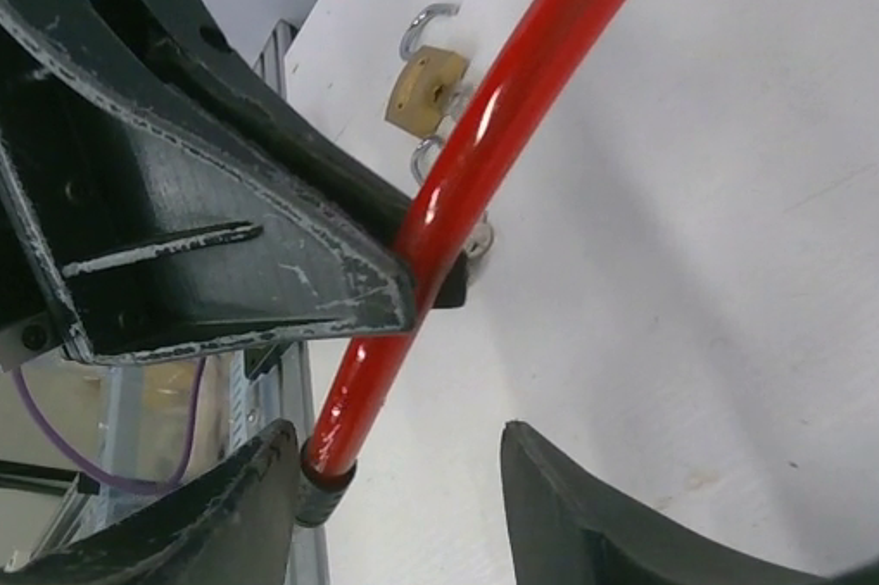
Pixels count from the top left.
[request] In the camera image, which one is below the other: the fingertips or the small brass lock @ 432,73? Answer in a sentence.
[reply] The fingertips appear below the small brass lock @ 432,73 in the camera image.
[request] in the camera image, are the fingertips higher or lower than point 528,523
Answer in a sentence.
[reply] The fingertips are higher in the camera image.
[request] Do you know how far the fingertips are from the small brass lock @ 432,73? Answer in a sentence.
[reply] I estimate 270 millimetres.
